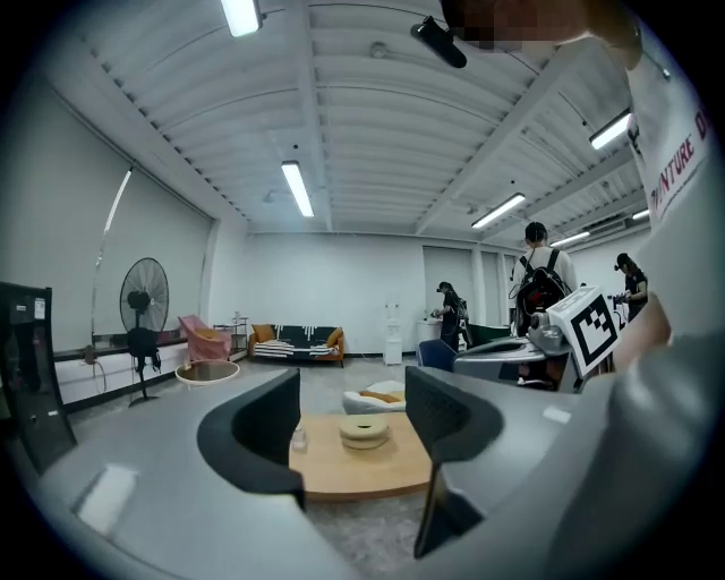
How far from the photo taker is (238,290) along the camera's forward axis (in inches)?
128.12

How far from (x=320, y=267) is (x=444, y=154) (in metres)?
3.029

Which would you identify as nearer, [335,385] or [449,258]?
[335,385]

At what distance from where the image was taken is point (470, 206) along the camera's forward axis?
2.698 m

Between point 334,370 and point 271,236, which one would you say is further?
point 271,236

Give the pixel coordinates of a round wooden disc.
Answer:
[363,432]

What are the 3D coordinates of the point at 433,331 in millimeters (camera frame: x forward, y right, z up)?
(3213, 1510, -893)

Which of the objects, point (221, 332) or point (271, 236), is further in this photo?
point (271, 236)

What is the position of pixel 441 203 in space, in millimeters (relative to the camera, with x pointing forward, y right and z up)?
(2549, 1401, 1419)

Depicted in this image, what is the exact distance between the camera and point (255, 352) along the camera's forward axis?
2666mm

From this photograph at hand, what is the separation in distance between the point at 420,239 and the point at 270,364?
4.232 m

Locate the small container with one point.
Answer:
(297,438)

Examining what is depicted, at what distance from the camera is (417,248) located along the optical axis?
3.933 meters

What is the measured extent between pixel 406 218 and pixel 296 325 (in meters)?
3.274

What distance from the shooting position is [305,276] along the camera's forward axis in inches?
142.36

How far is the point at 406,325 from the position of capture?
144.50 inches

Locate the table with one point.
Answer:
(374, 475)

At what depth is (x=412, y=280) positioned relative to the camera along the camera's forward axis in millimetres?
3819

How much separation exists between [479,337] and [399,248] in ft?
8.720

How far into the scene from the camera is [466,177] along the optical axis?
6.033 ft
